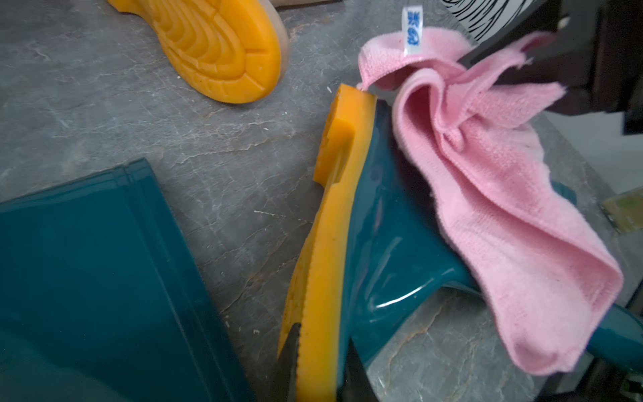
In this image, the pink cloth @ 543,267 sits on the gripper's right.
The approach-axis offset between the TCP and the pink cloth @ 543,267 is 50 millimetres.
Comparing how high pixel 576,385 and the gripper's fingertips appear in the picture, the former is lower.
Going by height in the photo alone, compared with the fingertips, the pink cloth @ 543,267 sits higher.
